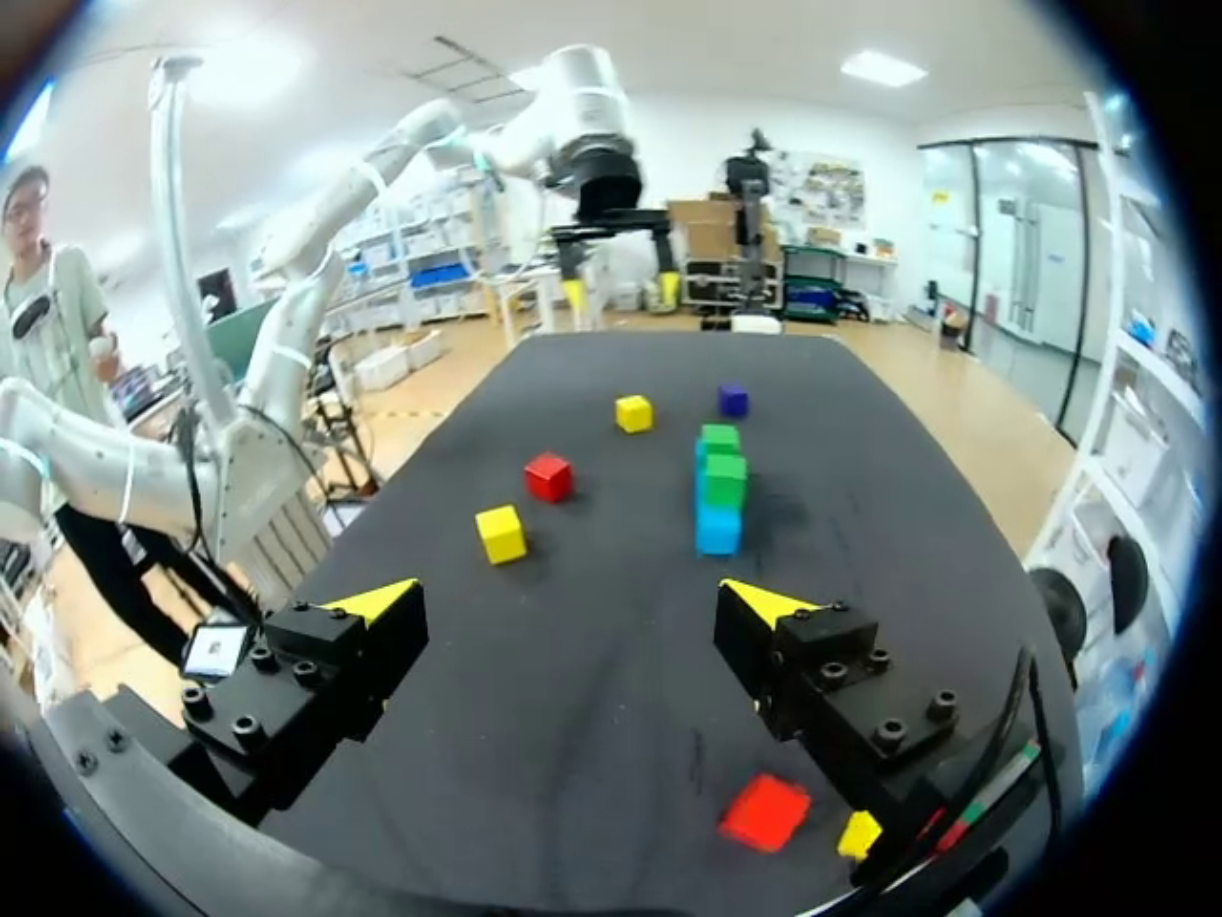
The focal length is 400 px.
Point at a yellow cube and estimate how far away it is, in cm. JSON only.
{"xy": [503, 535], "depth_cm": 30.2}
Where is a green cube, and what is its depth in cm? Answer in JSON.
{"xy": [722, 469], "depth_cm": 29.3}
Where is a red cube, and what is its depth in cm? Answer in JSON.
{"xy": [548, 476], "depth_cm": 36.0}
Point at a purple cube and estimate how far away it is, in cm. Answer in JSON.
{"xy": [732, 396], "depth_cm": 47.0}
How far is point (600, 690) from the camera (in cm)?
21.1
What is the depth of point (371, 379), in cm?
276.9
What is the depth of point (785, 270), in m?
3.60
